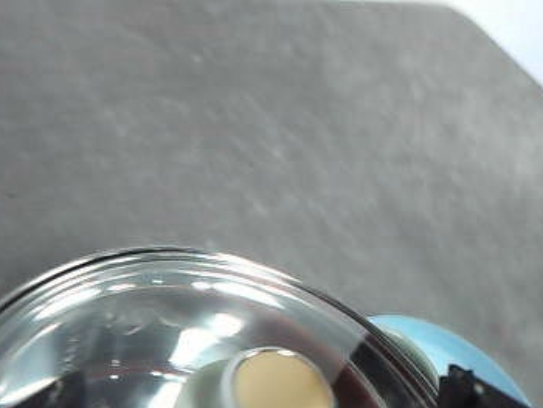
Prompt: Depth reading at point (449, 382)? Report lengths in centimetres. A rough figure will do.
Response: ~13 cm

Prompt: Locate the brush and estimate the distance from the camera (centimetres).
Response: I'd need a view that shows the brush, and this one doesn't.

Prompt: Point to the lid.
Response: (224, 402)

